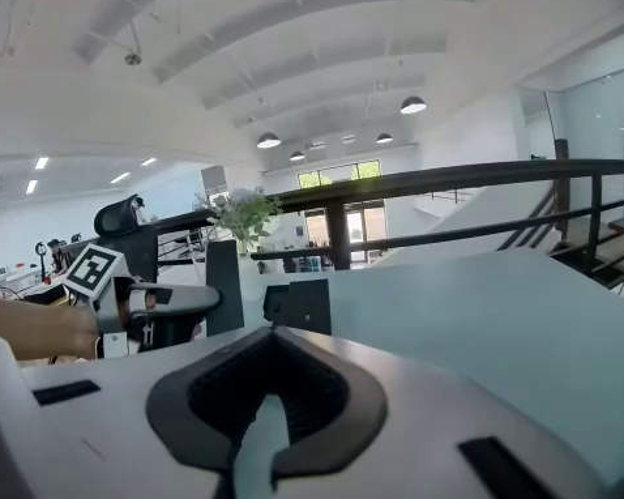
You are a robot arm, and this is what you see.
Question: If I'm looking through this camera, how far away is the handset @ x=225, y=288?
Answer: Approximately 0.24 m

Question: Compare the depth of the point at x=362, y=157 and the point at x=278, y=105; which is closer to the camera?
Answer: The point at x=278, y=105

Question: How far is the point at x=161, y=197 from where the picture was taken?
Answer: Approximately 5.07 m

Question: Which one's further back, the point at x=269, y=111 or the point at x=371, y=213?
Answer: The point at x=371, y=213

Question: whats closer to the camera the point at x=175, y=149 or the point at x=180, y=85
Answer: The point at x=180, y=85

